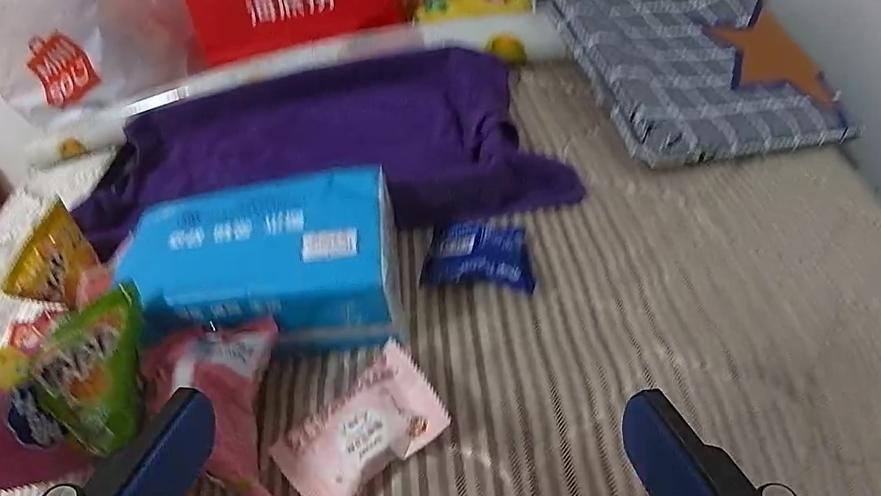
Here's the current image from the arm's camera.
Input: If the image were mirrored left-to-right, which side would the small blue sachet at pixel (x=470, y=250) be on relative to the pale pink snack pouch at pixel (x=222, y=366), right or left?
Output: left
Input: A point further along the ray from the pale pink snack pouch past the small blue sachet at pixel (x=470, y=250) lies on which side of the small blue sachet at pixel (x=470, y=250), right or left?
Output: right
Input: If paint floods the photo upward from the bottom, does the pale pink snack packet at pixel (x=390, y=416) stay clear of it longer than the small blue sachet at pixel (x=470, y=250)?
Output: no
Input: Does the yellow chip bag at pixel (x=54, y=257) appear somewhere other than right of the photo's centre?
Output: yes
